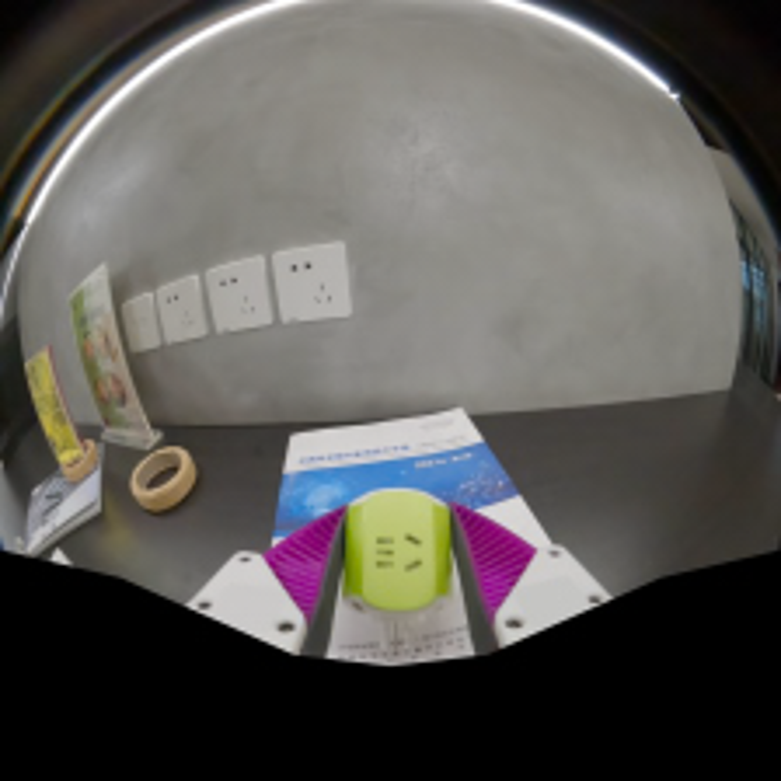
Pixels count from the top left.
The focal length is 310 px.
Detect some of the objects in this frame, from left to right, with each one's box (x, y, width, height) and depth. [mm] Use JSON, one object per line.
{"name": "white wall socket", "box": [122, 293, 38, 59], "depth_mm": 343}
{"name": "beige tape roll", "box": [129, 446, 66, 67], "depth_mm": 258}
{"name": "white wall socket", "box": [157, 275, 52, 70], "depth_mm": 337}
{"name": "white wall socket", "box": [206, 255, 66, 80], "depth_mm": 334}
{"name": "white wall socket", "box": [272, 244, 80, 80], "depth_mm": 331}
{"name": "blue and white book", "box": [275, 408, 276, 136], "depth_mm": 296}

